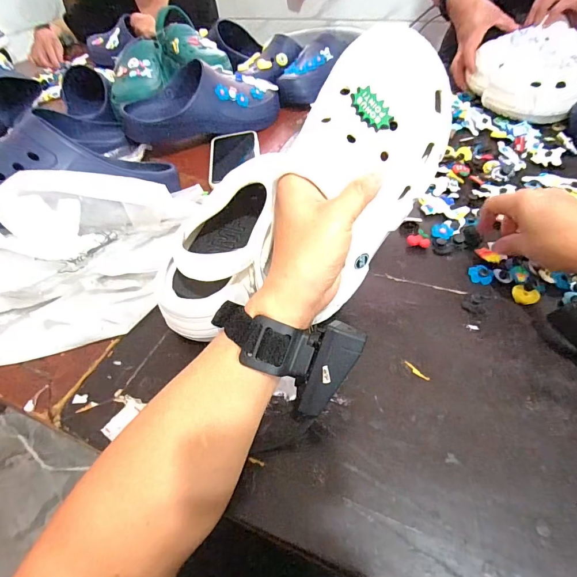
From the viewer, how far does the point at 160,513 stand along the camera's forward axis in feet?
0.738

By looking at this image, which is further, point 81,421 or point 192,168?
point 192,168

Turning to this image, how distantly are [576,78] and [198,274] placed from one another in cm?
66.5

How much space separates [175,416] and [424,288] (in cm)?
28.6

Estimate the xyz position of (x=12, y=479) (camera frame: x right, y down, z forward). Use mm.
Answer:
(-865, 598, 1134)

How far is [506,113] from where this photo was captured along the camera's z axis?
613mm

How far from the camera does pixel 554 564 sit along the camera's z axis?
236mm

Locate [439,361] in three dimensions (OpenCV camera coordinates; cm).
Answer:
(14.0, 6.8, 33.4)

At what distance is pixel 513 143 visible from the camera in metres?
0.552

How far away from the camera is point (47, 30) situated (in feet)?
3.364

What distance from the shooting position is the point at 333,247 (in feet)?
0.807

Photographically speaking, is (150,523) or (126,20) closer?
(150,523)

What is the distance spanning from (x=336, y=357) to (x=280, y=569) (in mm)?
255

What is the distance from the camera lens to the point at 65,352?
0.380 m

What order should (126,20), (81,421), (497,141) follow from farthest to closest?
(126,20) > (497,141) > (81,421)

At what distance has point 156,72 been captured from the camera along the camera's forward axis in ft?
2.352

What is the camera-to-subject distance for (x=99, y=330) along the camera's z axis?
1.244 ft

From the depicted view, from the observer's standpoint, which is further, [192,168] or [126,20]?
[126,20]

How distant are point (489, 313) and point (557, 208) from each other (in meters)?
0.111

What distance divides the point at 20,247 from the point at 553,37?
0.855 m

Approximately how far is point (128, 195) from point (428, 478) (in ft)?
1.374

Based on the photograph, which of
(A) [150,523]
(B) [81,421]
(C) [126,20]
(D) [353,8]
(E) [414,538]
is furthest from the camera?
(D) [353,8]

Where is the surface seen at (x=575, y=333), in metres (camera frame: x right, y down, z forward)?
(0.251, 0.039, 0.317)
